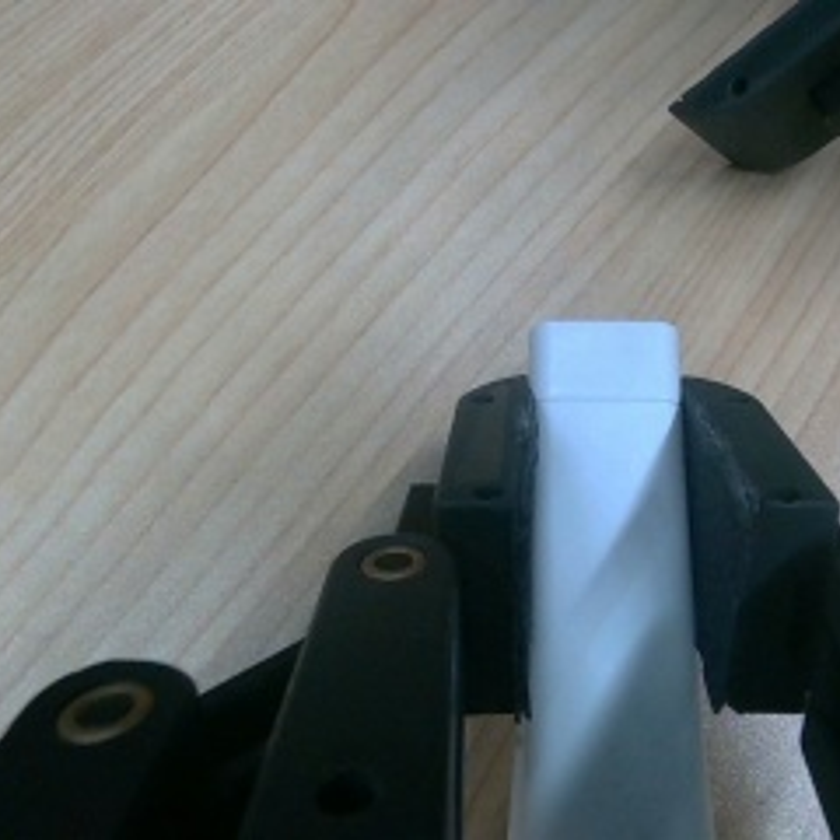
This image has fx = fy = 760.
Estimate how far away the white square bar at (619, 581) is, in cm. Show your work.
Actual size ≈ 1.6 cm
Edge pixels: (533, 581), (691, 581)
Size in the image = 691 − 533 = 158 px
Distance from the camera = focal length × actual size / size in the image = 760 × 1.6 / 158 = 7.7 cm
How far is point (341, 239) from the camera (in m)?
0.13
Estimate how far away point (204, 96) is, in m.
0.14
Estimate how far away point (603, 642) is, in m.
0.08
